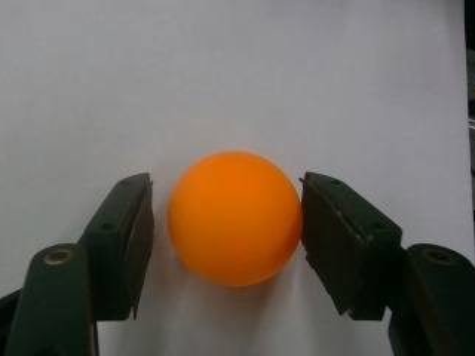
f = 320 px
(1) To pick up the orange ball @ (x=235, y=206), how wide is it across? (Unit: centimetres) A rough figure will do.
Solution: I'd say 3 centimetres.
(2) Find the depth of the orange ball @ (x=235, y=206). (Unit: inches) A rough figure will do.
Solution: Its depth is about 3 inches.
